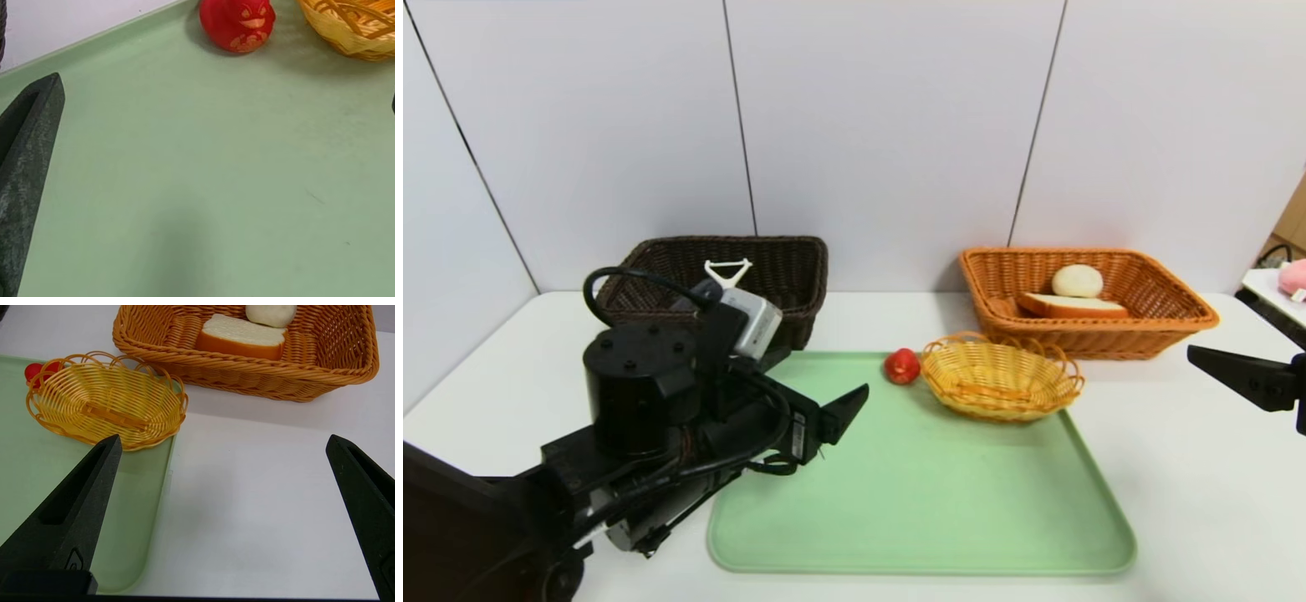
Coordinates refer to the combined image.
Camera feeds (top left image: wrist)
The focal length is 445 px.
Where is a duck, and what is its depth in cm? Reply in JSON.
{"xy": [238, 14], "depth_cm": 25.5}
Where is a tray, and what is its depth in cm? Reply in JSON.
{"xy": [201, 212], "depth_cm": 21.6}
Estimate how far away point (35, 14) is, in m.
0.290
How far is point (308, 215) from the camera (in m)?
0.218
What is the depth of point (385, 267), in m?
0.205
